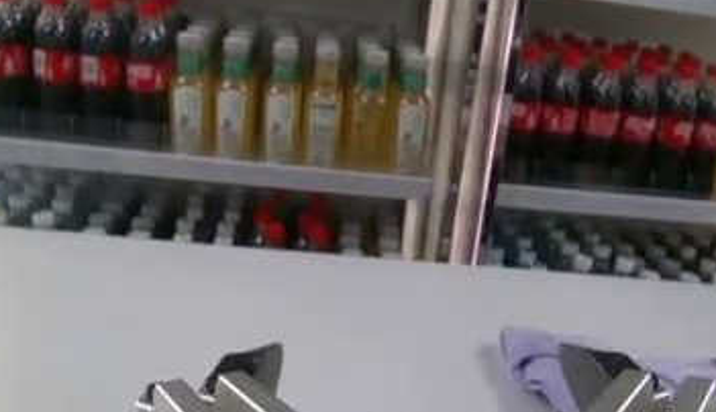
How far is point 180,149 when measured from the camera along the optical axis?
3.625ft

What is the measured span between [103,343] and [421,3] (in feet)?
3.742

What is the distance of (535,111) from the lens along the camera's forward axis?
3.674ft

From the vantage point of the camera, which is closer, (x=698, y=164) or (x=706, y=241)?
(x=698, y=164)

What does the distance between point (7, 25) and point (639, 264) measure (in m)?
1.156

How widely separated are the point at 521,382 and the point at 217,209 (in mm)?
954

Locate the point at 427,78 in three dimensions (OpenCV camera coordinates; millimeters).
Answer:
(115, -210, 1102)

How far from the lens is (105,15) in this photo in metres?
1.048

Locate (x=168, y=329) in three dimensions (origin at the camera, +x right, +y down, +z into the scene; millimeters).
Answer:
(-127, 82, 458)

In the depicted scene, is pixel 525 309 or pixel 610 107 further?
pixel 610 107

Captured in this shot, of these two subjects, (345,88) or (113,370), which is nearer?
(113,370)

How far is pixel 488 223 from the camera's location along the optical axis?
3.490 ft

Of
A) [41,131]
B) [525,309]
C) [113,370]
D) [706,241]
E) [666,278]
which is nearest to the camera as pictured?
[113,370]

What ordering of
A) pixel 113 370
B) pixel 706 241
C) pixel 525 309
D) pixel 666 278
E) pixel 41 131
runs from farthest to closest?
pixel 706 241 > pixel 666 278 > pixel 41 131 > pixel 525 309 > pixel 113 370

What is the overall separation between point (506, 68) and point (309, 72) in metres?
0.331

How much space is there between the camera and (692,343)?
0.516 m

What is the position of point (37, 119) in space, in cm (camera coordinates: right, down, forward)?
(-50.5, -13.7, 107.8)

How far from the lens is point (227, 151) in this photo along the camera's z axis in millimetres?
1109

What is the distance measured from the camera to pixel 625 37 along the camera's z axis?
1.432 m

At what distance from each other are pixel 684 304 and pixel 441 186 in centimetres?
55.8

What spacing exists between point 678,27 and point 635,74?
0.401m

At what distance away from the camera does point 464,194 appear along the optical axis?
103.3 centimetres

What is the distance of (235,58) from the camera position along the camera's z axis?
107.3 cm
